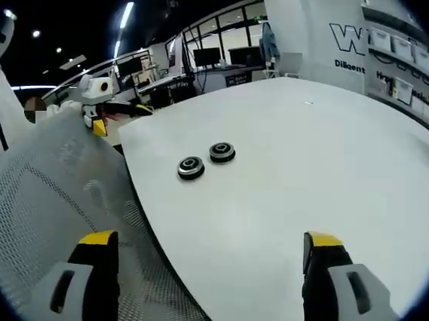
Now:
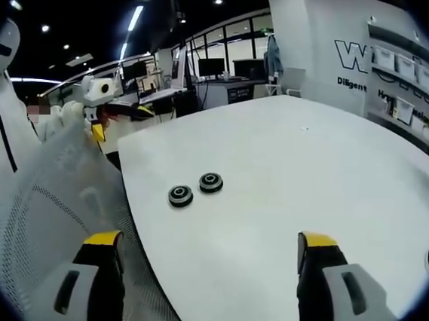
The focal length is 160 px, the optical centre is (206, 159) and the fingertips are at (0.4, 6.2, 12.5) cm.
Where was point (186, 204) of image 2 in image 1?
[197, 175]
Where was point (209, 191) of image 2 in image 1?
[220, 160]
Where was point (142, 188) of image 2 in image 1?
[147, 167]
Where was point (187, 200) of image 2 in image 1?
[198, 172]
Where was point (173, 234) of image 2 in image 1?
[184, 209]
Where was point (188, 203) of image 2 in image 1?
[198, 174]
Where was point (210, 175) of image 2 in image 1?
[221, 145]
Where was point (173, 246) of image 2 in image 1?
[186, 222]
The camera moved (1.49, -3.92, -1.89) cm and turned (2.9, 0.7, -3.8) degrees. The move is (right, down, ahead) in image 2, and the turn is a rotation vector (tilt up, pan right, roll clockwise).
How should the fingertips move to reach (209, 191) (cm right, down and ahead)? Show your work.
Match in image 1: (220, 160)
Lens distortion: small
With the camera's turn undone = (220, 160) rotated by (-2.9, -0.7, 3.8) degrees = (218, 169)
Shift in y = 169 - 191 = -22 px
Pixels from centre = 169 - 159 = 10 px
Depth = (focal length * move down - pixels from centre * move ahead) / shift = (160 * (-3.92) - 10 * (-1.89)) / (-22) = (-627.2 - (-18.9)) / (-22) = -608.3 / (-22) = 27.6 cm
Right of the camera = (x - centre x) * depth / focal length = (209 - 206) * 27.6 / 160 = 0.5 cm
Down from the camera = (y - centre y) * depth / focal length = (191 - 159) * 27.6 / 160 = 5.5 cm
Offset = (right, down, depth) - fingertips = (0.5, 5.5, 27.6) - (0.4, 6.2, 12.5) = (0.1, -0.7, 15.1) cm
Between the fingers? no
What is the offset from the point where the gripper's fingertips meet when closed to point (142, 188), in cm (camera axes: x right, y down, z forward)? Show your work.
Match in image 1: (147, 167)
Lens distortion: too large to triangulate
Estimated depth: about 31.8 cm
Right of the camera: about -13.8 cm
Down from the camera: about 6.3 cm
Offset = (right, down, depth) - fingertips = (-13.8, 6.3, 31.8) - (0.4, 6.2, 12.5) = (-14.2, 0.1, 19.3) cm
Between the fingers? no
